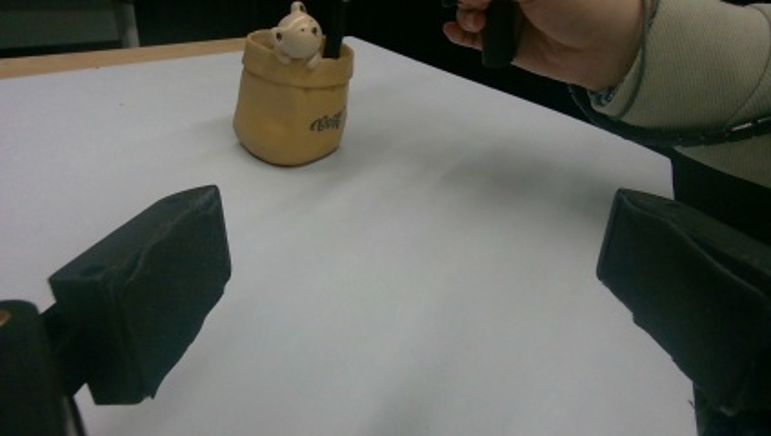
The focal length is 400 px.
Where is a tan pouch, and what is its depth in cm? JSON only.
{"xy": [293, 95], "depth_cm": 26.1}
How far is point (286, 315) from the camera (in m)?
0.188
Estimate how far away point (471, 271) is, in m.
0.242
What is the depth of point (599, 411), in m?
0.181
